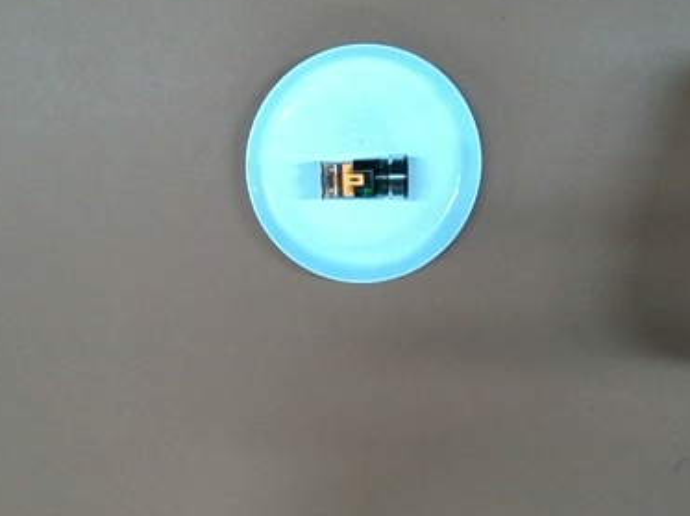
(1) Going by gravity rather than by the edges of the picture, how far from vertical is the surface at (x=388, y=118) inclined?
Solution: Approx. 87°.
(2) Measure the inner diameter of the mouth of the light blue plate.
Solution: Approx. 17.3 cm.
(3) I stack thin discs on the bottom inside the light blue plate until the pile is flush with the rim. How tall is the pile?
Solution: Approx. 1.1 cm.
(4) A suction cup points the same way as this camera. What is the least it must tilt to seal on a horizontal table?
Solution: Approx. 10°.
